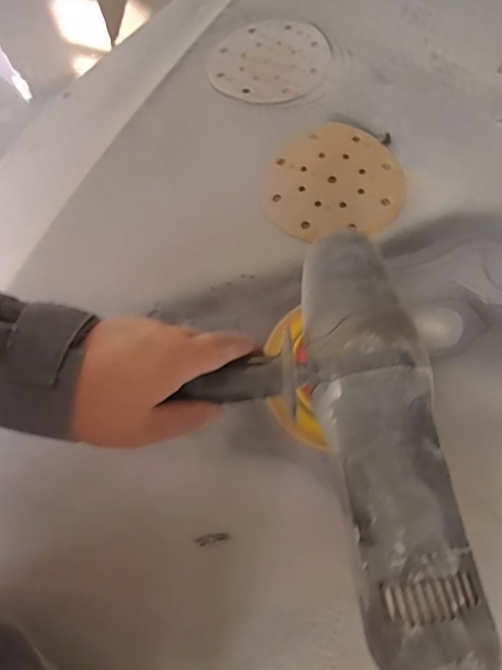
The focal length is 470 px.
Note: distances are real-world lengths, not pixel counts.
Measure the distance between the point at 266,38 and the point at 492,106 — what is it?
0.28 meters

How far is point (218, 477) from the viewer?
1.327 feet

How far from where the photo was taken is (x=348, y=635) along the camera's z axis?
1.126 ft

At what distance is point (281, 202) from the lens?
1.588 ft

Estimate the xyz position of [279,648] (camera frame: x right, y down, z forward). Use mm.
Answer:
(22, 236, 351)

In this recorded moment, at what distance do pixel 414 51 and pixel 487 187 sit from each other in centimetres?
20.6

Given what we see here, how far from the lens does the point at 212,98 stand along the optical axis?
1.865 feet

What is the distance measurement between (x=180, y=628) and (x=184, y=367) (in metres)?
0.23

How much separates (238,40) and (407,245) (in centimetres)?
34.8

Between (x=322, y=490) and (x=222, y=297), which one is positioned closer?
(x=322, y=490)

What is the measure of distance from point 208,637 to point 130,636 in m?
0.07

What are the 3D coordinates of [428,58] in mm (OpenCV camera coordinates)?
(204, -316, 542)

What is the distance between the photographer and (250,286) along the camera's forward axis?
46.0 cm

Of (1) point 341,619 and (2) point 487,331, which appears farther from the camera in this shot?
(2) point 487,331

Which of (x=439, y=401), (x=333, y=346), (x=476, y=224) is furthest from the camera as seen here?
(x=476, y=224)

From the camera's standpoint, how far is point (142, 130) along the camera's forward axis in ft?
1.81

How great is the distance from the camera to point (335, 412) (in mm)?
280

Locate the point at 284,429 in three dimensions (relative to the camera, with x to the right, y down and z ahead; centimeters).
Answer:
(2.9, 7.9, 39.5)

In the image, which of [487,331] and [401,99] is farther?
[401,99]

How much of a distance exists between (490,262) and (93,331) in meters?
0.35

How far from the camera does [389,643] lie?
0.23 meters

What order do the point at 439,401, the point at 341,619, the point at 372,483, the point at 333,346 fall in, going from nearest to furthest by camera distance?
the point at 372,483
the point at 333,346
the point at 341,619
the point at 439,401

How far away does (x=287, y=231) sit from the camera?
470 millimetres
